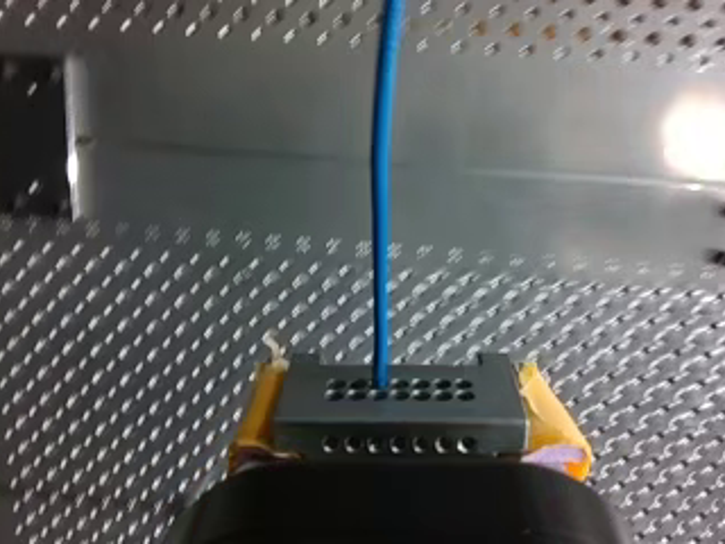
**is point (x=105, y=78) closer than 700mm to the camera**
yep

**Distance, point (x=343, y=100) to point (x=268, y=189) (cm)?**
7.3cm

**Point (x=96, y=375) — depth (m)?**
0.488m

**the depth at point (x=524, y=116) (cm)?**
41.2cm

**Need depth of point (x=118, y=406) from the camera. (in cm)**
49.2cm

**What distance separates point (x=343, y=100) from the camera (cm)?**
42.1cm

